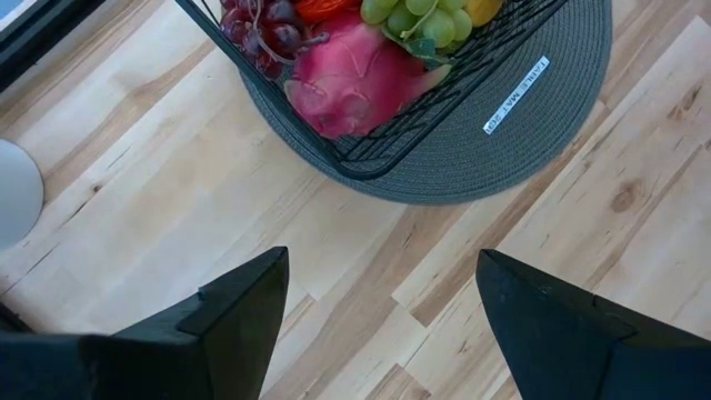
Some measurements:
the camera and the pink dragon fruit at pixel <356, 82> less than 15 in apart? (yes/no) yes
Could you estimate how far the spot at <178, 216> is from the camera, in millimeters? 313 mm
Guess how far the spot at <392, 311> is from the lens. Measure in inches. 12.8 in
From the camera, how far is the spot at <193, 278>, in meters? 0.312 m
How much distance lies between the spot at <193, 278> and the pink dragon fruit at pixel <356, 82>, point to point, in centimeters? 21.5 cm
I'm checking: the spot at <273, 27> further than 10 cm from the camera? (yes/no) yes
